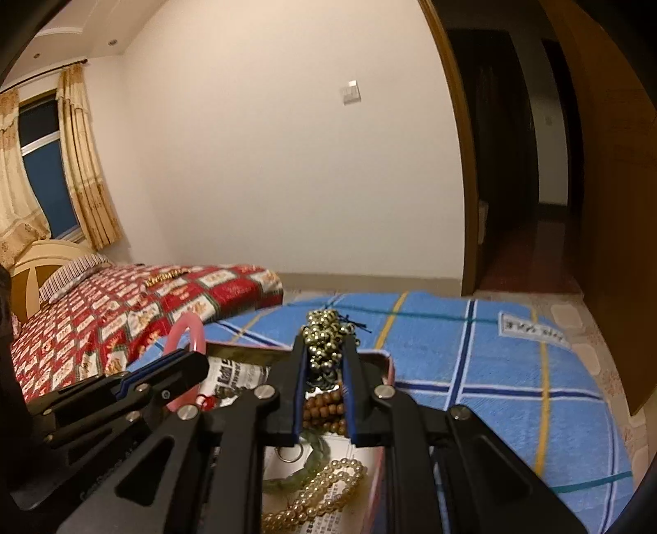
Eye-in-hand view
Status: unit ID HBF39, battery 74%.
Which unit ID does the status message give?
The unit ID given is HBF39.
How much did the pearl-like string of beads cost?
The photo can't tell us what the beads cost.
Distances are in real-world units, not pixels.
How much distance lies between the spot at <374, 120> and the spot at <196, 414>, point to point?
117.5 centimetres
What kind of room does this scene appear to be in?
It appears to be a bedroom, with a bed by a curtained window.
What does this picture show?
A black gripper holds a bunch of shiny beads above an open box of jewellery on a blue cloth, with a red patterned bed, a pale wall and an open doorway behind.
